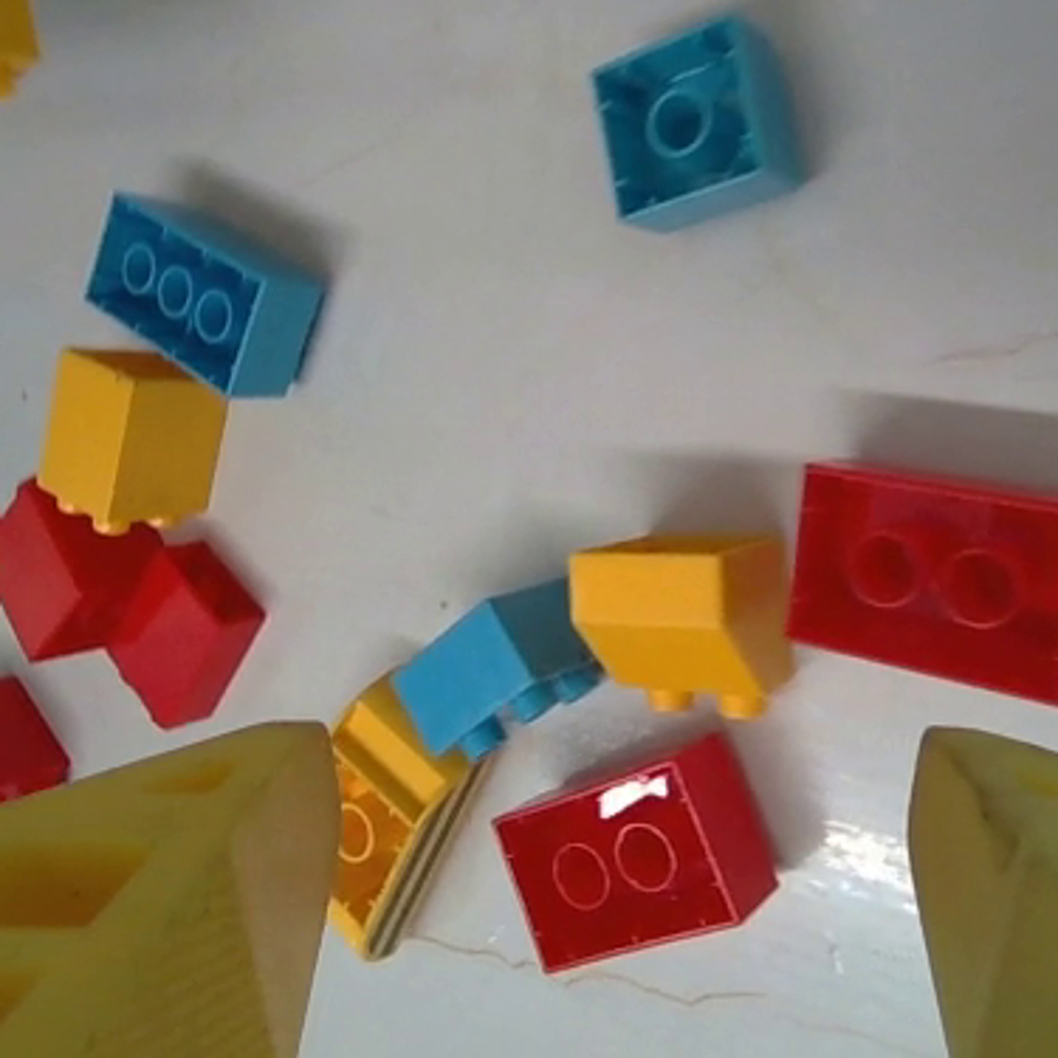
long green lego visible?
no

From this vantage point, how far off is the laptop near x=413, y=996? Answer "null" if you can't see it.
null

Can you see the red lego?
yes

